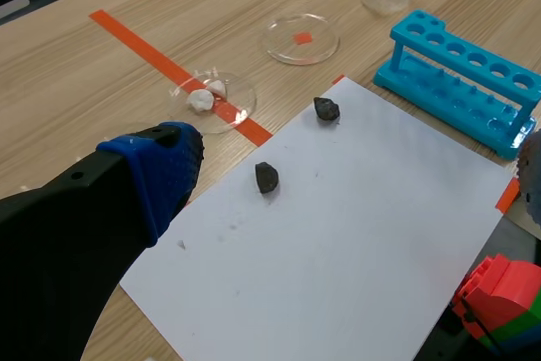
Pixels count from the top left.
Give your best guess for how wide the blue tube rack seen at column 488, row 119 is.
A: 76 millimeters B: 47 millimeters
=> A
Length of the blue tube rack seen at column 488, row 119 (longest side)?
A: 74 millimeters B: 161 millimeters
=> B
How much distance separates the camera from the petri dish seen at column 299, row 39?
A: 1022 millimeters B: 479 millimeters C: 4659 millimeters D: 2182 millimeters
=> B
